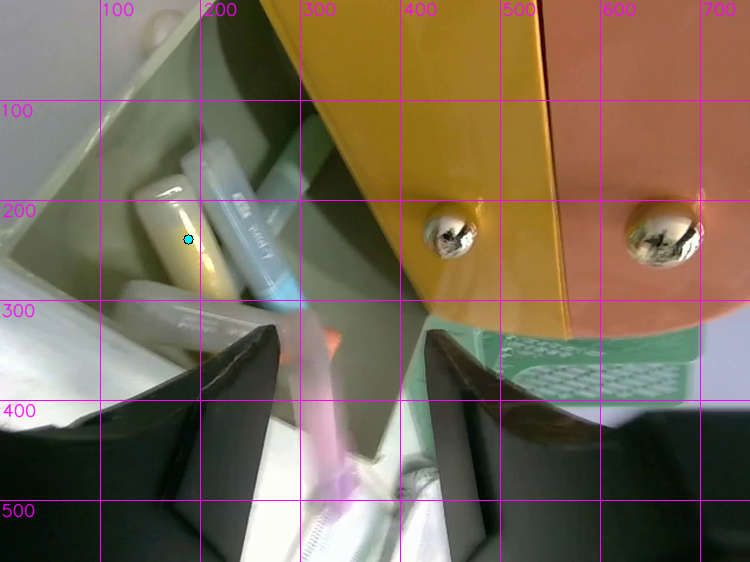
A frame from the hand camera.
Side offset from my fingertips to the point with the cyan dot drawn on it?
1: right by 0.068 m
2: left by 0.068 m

2

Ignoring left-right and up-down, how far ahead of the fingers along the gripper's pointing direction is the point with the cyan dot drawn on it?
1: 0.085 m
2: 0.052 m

2

